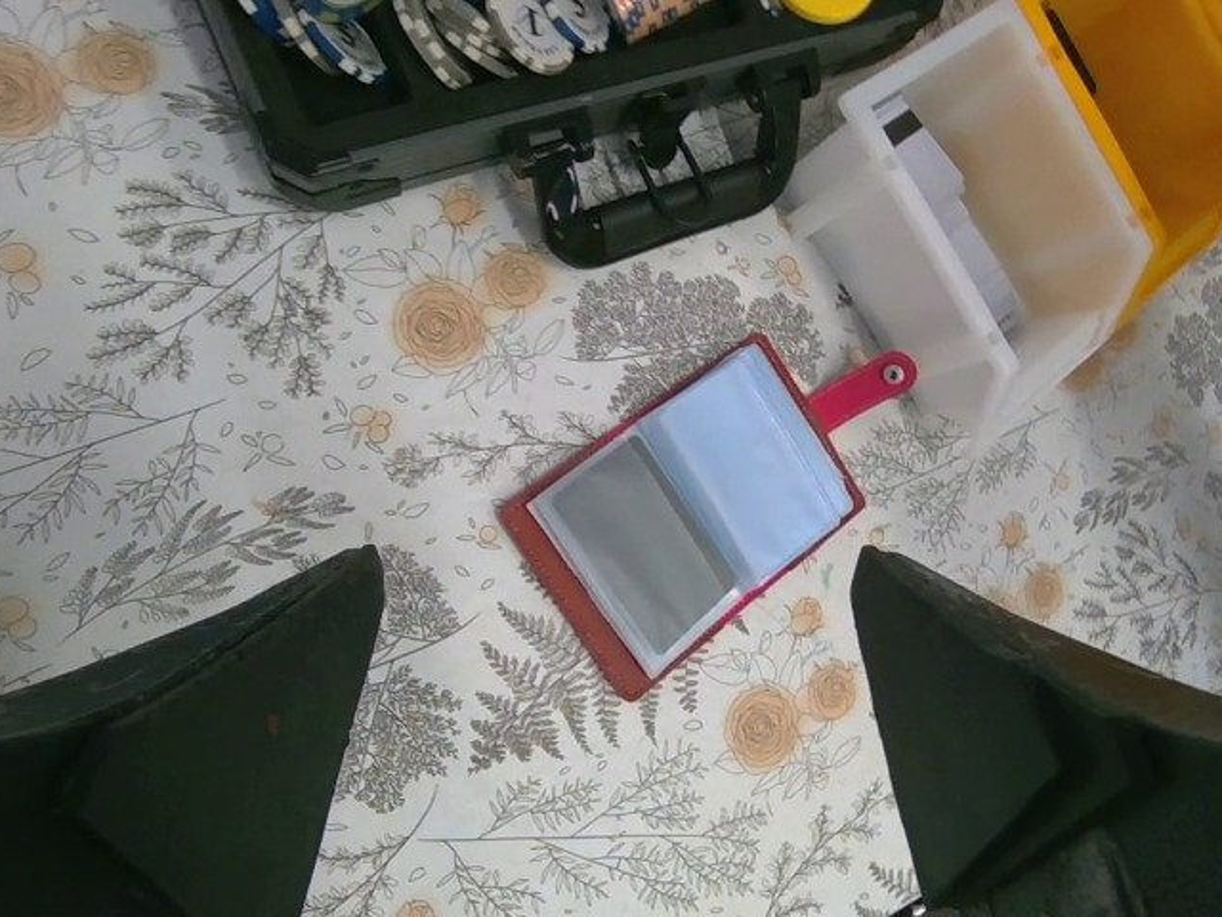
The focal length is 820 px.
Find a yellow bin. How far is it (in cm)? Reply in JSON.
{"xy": [1205, 65], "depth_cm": 43.9}
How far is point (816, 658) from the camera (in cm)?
40.3
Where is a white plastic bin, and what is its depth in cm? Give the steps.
Location: (982, 86)
Opposite edges: (862, 310), (1091, 139)
Size in the image = sqrt((1091 - 862)^2 + (310 - 139)^2) = 286 px
Physical size: about 13.7 cm
Distance = focal length * physical size / size in the image = 820 * 13.7 / 286 = 39.3 cm
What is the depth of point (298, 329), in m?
0.336
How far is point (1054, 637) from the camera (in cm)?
10.0
